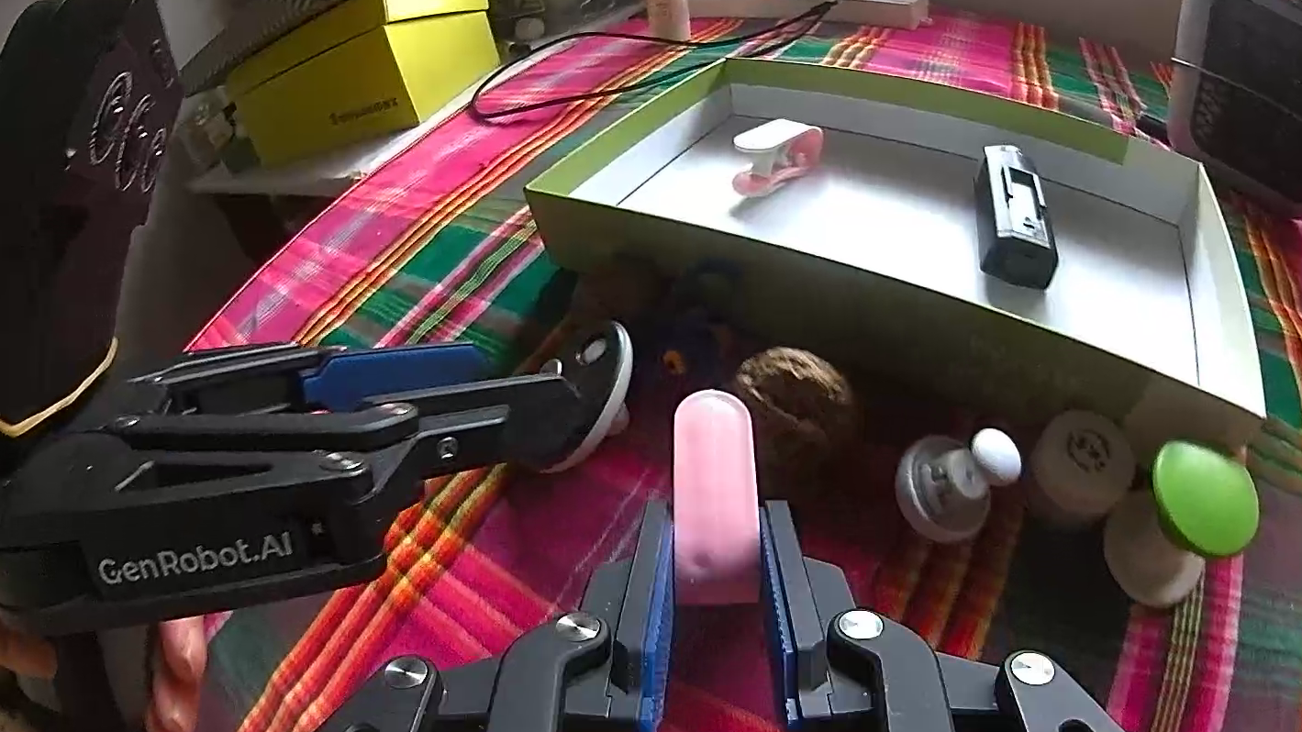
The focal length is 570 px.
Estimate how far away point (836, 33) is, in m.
0.38
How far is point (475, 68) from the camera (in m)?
0.44
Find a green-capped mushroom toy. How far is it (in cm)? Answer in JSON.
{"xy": [1154, 540], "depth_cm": 10.1}
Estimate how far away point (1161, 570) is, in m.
0.10
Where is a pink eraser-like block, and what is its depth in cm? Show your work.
Position in the image: (716, 499)
Opposite edges: (673, 498), (757, 496)
Span in pixels = √((757 − 673)² + (498 − 496)²) = 84 px
True span ≈ 1.7 cm
Depth = focal length × true span ÷ span in pixels = 570 × 1.7 ÷ 84 = 11.5 cm
